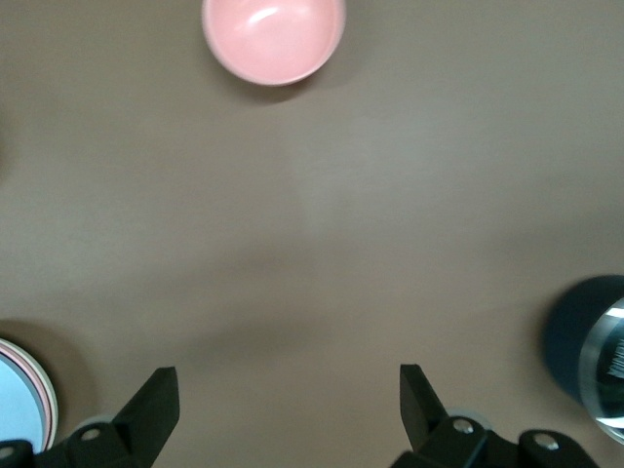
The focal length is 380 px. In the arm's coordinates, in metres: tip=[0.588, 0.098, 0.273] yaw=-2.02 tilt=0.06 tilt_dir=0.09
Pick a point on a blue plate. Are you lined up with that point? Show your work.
Blue plate: pixel (18, 403)
Where the gripper would land: (310, 271)
Offset right in the picture ≈ -0.331 m
Offset up in the picture ≈ -0.141 m
Picture right, in the arm's axes = (cos(yaw), sin(yaw)) = (cos(-2.02), sin(-2.02)) = (-0.434, -0.901)
Picture up, in the arm's axes = (-sin(yaw), cos(yaw)) = (0.901, -0.434)
Move = offset right * picture right + offset up * picture up = -0.331 * (-0.434, -0.901) + (-0.141) * (0.901, -0.434) = (0.017, 0.359) m
Goal = tip + move = (0.588, 0.098) + (0.017, 0.359) = (0.605, 0.457) m
Length of the move = sqrt(0.017^2 + 0.359^2) = 0.359 m
Lined up (within 0.02 m)? 0.359 >= 0.02, so no
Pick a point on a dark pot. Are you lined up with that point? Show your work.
Dark pot: pixel (589, 353)
Where the gripper would land: (310, 271)
Offset right in the picture ≈ 0.270 m
Offset up in the picture ≈ -0.071 m
Picture right, in the arm's axes = (cos(yaw), sin(yaw)) = (cos(-2.02), sin(-2.02)) = (-0.434, -0.901)
Picture up, in the arm's axes = (-sin(yaw), cos(yaw)) = (0.901, -0.434)
Move = offset right * picture right + offset up * picture up = 0.270 * (-0.434, -0.901) + (-0.071) * (0.901, -0.434) = (-0.181, -0.212) m
Goal = tip + move = (0.588, 0.098) + (-0.181, -0.212) = (0.407, -0.114) m
Length of the move = sqrt((-0.181)^2 + (-0.212)^2) = 0.279 m
Lined up (within 0.02 m)? 0.279 >= 0.02, so no
